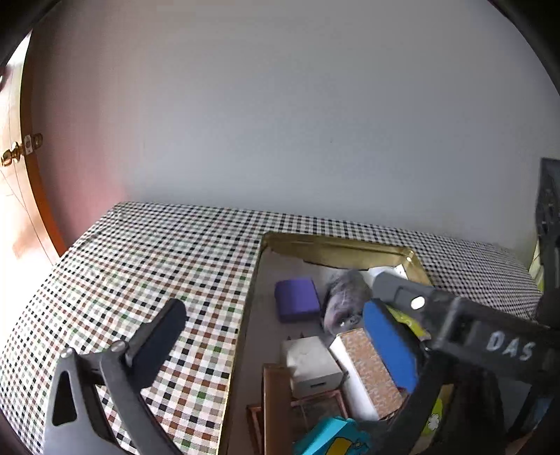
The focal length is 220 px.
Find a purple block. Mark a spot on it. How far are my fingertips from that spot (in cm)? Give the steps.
Where the fingertips would meet: at (273, 294), depth: about 13.1 cm
Purple block: at (298, 299), depth: about 18.9 cm
Ahead = object depth - fingertip depth = 18.9 - 13.1 = 5.8 cm
Right of the fingertips: about 2.2 cm
Down from the fingertips: about 2.0 cm
Distance = sqrt(ahead^2 + right^2 + down^2) = sqrt(5.8^2 + 2.2^2 + 2.0^2) = 6.5 cm
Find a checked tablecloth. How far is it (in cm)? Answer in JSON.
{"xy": [158, 263], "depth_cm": 25.0}
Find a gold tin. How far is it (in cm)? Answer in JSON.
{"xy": [336, 250], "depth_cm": 24.9}
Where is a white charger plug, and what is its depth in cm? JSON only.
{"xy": [313, 364], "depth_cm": 13.1}
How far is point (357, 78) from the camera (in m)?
0.248
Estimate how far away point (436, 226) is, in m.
0.371
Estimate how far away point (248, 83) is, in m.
0.273
